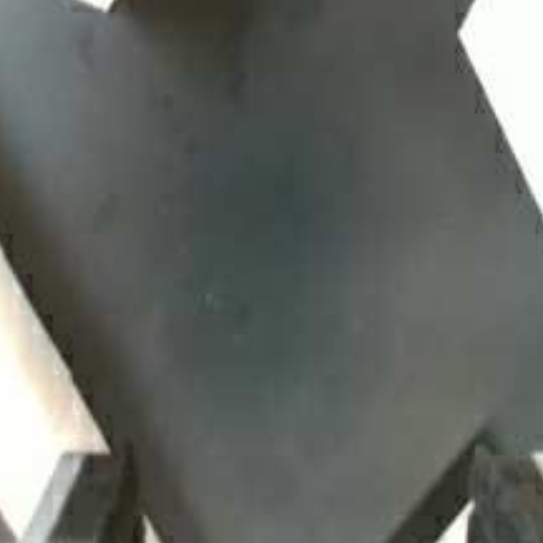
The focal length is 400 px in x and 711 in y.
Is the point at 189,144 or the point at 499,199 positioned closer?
the point at 189,144

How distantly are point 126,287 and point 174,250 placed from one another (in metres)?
0.021

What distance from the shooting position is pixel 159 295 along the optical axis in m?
0.165

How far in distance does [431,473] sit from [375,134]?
10.4 centimetres

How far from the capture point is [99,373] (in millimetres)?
166

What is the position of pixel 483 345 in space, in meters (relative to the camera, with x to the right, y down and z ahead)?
(0.106, 0.021, 0.197)

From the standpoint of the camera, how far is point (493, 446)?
0.208 meters

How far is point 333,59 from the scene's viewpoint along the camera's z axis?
0.531ft

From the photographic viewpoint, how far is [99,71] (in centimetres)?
14.8

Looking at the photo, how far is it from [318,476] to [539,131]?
0.454 feet

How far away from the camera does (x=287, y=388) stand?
0.597 ft

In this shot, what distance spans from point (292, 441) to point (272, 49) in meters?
0.099

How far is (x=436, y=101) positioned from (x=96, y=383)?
6.27 inches

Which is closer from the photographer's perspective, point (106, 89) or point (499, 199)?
point (106, 89)

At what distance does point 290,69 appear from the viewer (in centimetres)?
16.0

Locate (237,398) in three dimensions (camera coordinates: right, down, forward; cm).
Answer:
(-1.5, 3.2, 17.8)

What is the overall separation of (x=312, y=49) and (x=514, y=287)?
12.2 cm

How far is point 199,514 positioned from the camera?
18.4 centimetres

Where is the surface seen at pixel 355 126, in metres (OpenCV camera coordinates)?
(0.036, -0.035, 0.168)

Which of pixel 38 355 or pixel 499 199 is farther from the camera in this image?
pixel 499 199

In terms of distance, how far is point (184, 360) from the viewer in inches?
6.73
